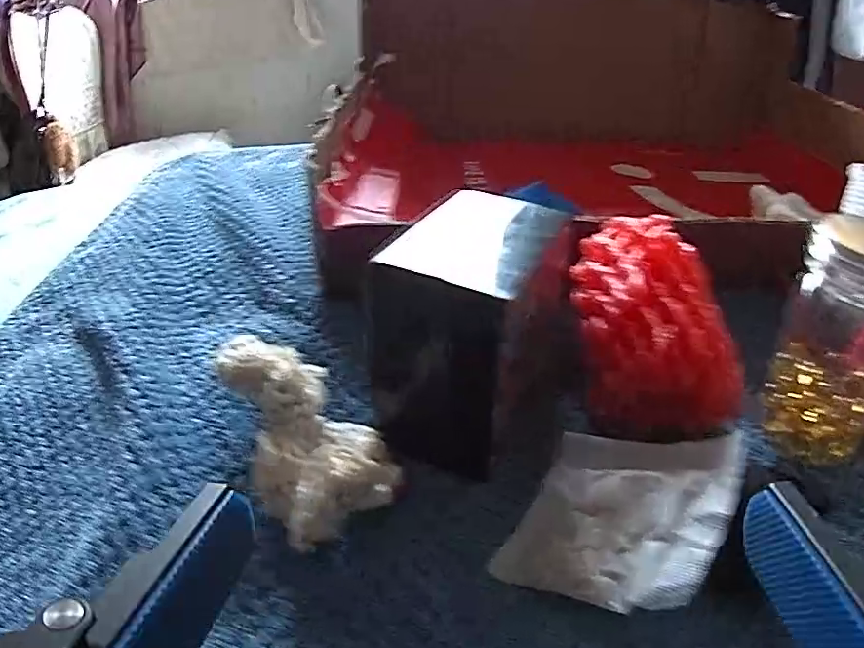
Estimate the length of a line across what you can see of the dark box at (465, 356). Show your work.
Physical span ≈ 9.3 cm
Endpoints: (461, 474), (471, 191)
Span in the image = sqrt((471 - 461)^2 + (474 - 191)^2) = 283 px
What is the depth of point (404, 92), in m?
0.46
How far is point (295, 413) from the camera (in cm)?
16.5
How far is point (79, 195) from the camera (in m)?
0.43
